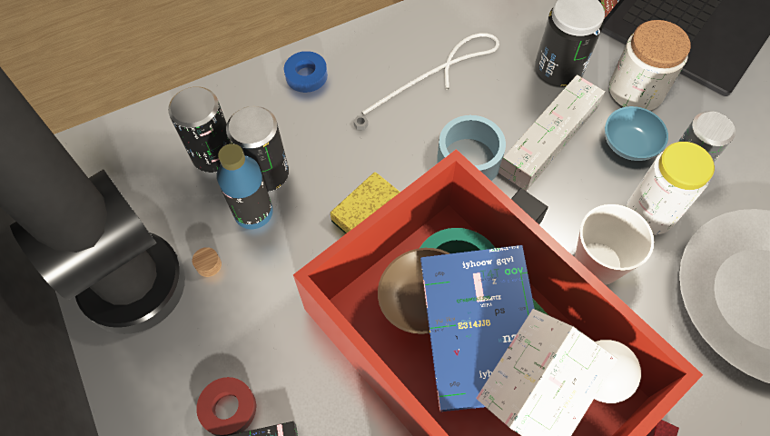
[INFO] range delta the spot at (x=723, y=43) minus the jar at (x=672, y=185): 24.5 centimeters.
[INFO] the spot at (x=629, y=383) depth value: 69.4 centimeters.
[INFO] range to the book at (x=473, y=317): 75.6 centimeters.
[INFO] the spot at (x=731, y=83) z distance from camera: 102.3 centimeters.
[INFO] estimated 3D distance, the spot at (x=642, y=386) to the can at (x=260, y=143): 56.1 centimeters.
[INFO] farther from lens, the box at (x=546, y=378) or the can at (x=260, y=143): The can.
[INFO] the spot at (x=361, y=184) z-depth: 92.8 centimeters.
[INFO] direct distance the book at (x=473, y=317)–the jar at (x=672, y=185): 29.9 centimeters.
